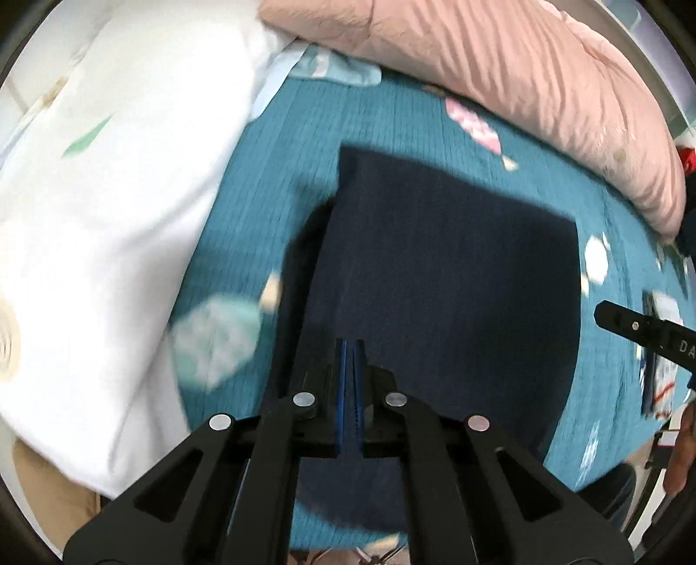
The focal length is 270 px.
The spot at pixel x=165, y=439 sits 151 mm from the camera.
In camera coordinates, the spot at pixel x=253, y=172 has a depth of 246 mm.
The distance from the camera to the spot at pixel x=232, y=79 is 206 mm.
The spot at pixel x=316, y=72 is at a depth of 279 mm.
In this image, the depth of the spot at pixel x=377, y=376 is roughly 95 mm.
From where the picture was taken, the spot at pixel x=426, y=415 is about 70 mm away.
The distance separating the spot at pixel x=377, y=376 and the spot at pixel x=165, y=439 is roughly 194 mm.
The distance from the spot at pixel x=232, y=79 to the spot at pixel x=287, y=310 is 252 mm.
